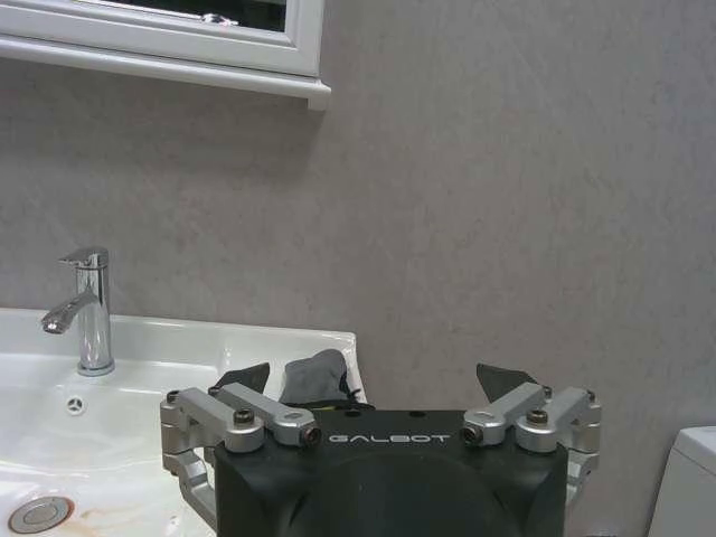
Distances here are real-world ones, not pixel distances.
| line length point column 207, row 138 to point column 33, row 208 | 29.5 cm. |
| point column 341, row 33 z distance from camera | 66.9 cm. |
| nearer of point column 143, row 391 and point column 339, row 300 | Point column 143, row 391. |
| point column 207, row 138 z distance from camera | 67.5 cm. |
